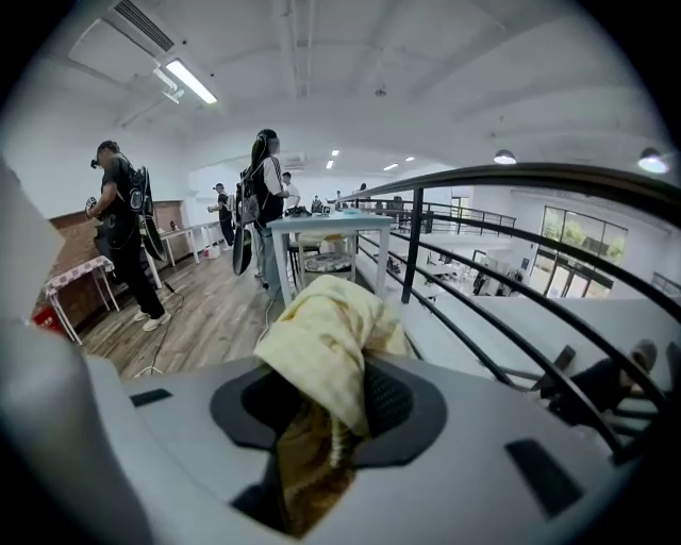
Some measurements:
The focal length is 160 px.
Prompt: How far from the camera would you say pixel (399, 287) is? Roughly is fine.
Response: The depth is 142 centimetres.

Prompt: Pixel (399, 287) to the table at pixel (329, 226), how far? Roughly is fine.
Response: Approximately 92 centimetres.

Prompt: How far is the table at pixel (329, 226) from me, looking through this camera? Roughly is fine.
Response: Around 93 centimetres.

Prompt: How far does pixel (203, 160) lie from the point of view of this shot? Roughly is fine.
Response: That's 258 centimetres.

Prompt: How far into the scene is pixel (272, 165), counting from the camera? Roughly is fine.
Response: Depth: 105 centimetres.

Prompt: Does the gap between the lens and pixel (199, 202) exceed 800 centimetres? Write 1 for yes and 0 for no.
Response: 0

